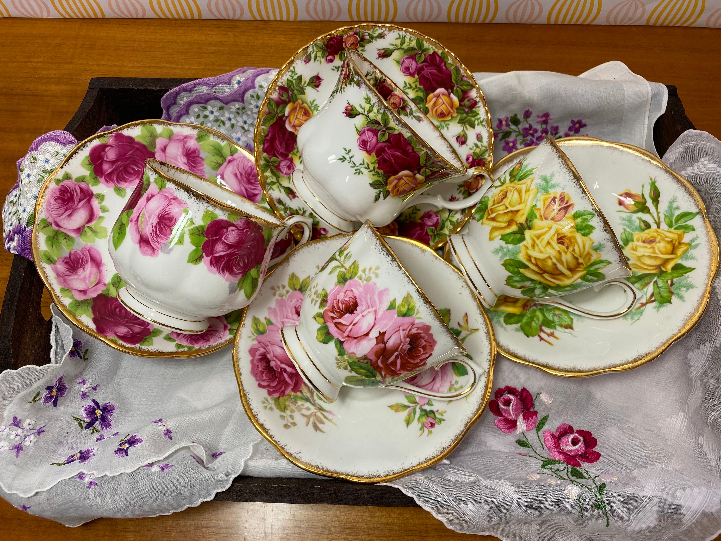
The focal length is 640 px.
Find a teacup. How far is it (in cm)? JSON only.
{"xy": [192, 249], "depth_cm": 31.4}
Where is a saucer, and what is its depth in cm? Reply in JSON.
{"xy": [358, 412], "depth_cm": 36.6}
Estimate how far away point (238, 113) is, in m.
0.415
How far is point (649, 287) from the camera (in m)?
0.377
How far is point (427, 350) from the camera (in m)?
0.322
